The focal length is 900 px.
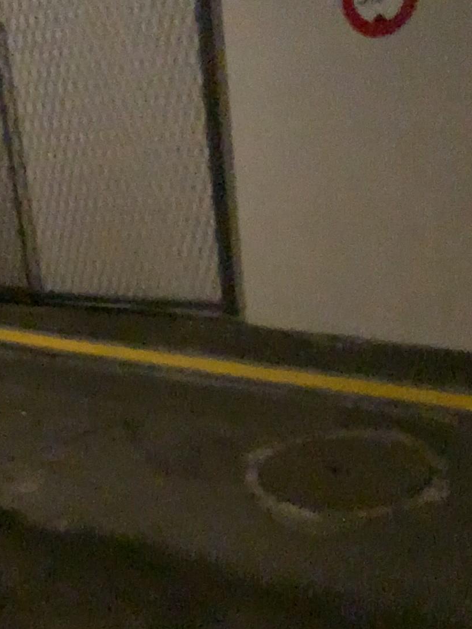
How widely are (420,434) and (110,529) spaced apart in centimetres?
135

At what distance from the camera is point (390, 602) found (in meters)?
2.54

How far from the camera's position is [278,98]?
191 inches

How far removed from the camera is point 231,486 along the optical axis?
3.33 m

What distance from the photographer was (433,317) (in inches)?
183

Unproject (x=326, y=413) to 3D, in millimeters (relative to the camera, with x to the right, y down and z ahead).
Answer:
(395, 432, 3950)

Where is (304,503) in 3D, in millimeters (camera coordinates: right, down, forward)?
(242, 665, 3169)

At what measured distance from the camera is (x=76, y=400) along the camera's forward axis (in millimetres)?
4313

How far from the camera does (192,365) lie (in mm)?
4644

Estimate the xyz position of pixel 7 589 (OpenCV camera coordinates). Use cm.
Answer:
(-69, 84, 273)

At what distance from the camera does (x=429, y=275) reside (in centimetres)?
460

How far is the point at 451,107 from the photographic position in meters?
4.33

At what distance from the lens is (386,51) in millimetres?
4443
